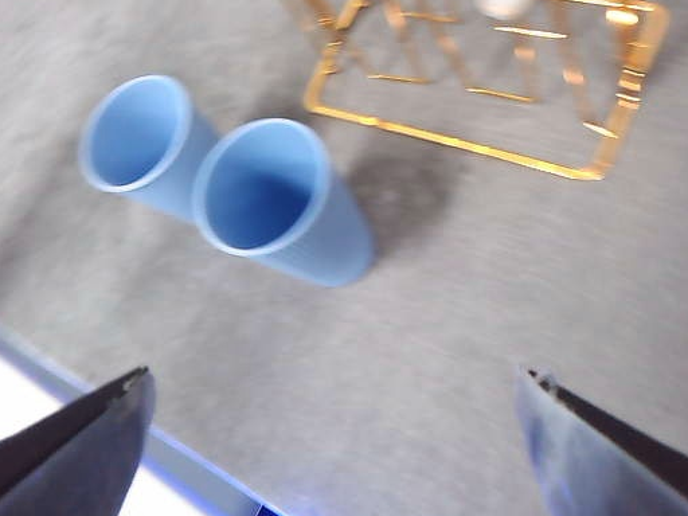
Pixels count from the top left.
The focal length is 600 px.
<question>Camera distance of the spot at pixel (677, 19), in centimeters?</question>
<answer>38.5 cm.</answer>
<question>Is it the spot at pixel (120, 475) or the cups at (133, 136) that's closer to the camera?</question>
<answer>The spot at pixel (120, 475).</answer>
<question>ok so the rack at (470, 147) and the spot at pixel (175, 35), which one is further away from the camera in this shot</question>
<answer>The spot at pixel (175, 35).</answer>
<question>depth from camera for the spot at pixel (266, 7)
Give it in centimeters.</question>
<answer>53.6 cm.</answer>
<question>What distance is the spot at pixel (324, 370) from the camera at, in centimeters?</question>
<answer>40.1 cm.</answer>
